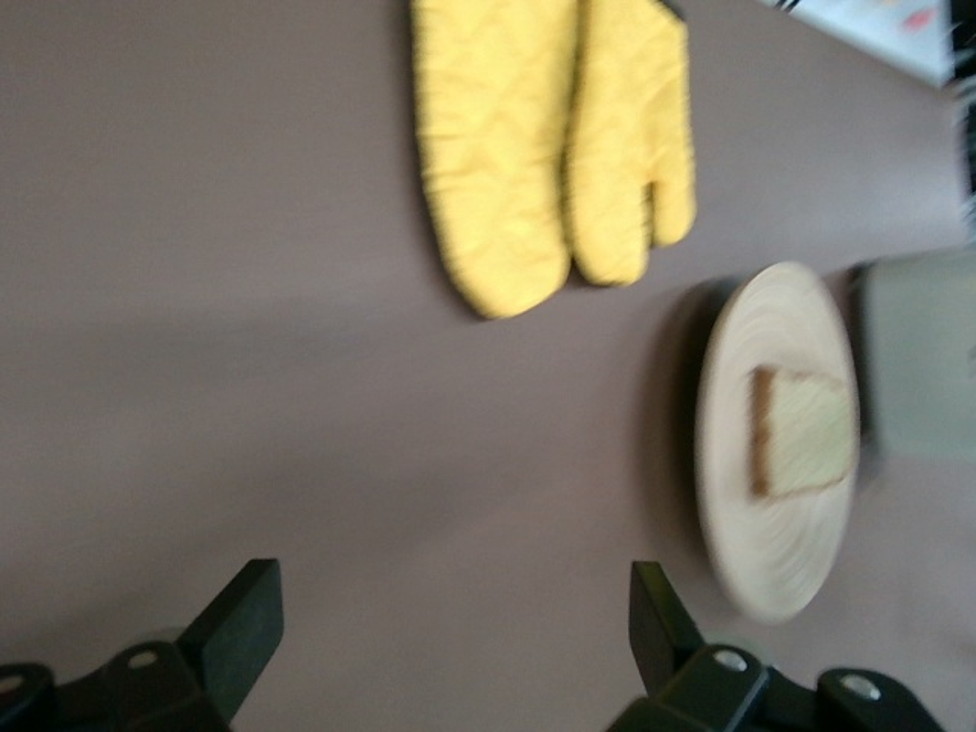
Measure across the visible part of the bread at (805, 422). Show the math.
True size ≈ 11.1 cm
Edges: (805, 374), (805, 490)
Size in the image = 490 - 374 = 116 px
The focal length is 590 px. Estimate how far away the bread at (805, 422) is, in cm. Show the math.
Depth = focal length · true size / size in the image = 590 · 11.1 / 116 = 56.5 cm
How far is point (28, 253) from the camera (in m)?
0.201
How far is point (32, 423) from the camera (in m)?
0.200
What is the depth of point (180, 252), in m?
0.232
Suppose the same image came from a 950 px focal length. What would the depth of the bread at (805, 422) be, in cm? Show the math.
Depth = focal length · true size / size in the image = 950 · 11.1 / 116 = 90.9 cm
